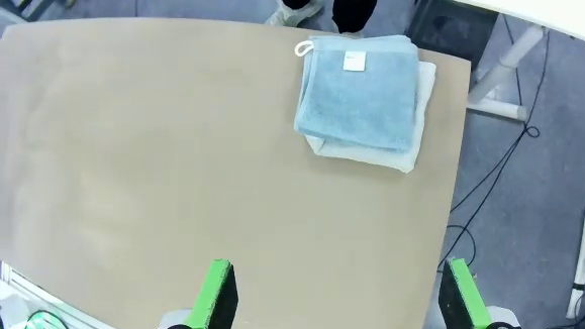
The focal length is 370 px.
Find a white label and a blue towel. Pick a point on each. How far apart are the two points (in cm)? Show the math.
White label: at (356, 59), depth ~ 54.5 cm
Blue towel: at (365, 108), depth ~ 52.3 cm
Gap in the image plane ~ 8.4 cm
Depth gap = 54.5 - 52.3 = 2.2 cm
Total distance = sqrt(gap in the image plane**2 + depth gap**2) = sqrt(8.4**2 + 2.2**2) = 8.7 cm
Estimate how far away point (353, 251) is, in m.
0.549
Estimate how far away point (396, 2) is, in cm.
151.7
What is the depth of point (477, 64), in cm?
140.5
